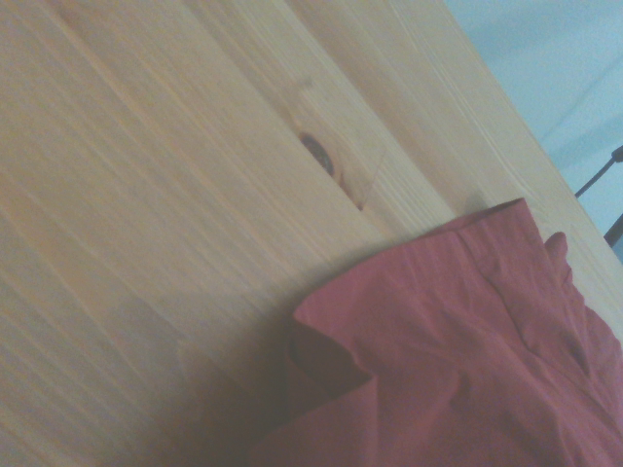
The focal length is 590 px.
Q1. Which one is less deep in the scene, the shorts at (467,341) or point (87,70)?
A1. For the shorts at (467,341) versus point (87,70), closer to the camera is point (87,70).

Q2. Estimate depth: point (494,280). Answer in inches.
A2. From the lens, point (494,280) is about 10.4 inches away.

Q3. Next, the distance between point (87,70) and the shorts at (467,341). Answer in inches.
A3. Point (87,70) and the shorts at (467,341) sit about 5.9 inches from each other.

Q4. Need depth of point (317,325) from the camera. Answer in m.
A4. In camera coordinates, point (317,325) has a depth of 0.177 meters.

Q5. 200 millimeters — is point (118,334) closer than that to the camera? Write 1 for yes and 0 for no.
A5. 1

